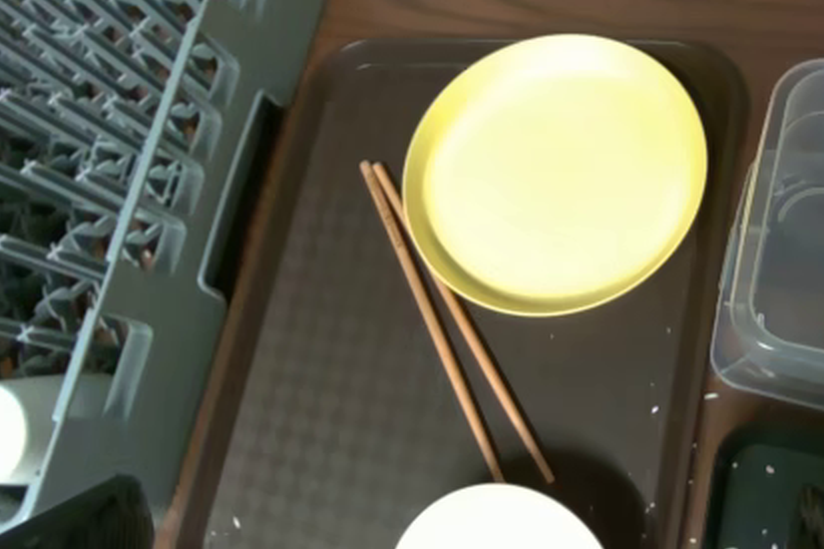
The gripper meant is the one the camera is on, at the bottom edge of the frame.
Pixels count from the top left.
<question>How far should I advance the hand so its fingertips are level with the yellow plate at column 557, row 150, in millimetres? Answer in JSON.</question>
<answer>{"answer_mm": 344}</answer>
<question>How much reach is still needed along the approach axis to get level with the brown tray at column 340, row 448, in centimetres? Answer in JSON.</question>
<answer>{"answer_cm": 26.0}</answer>
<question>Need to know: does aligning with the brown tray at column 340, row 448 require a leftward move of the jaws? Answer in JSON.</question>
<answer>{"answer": true}</answer>
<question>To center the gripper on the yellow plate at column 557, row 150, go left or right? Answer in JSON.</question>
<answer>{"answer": "right"}</answer>
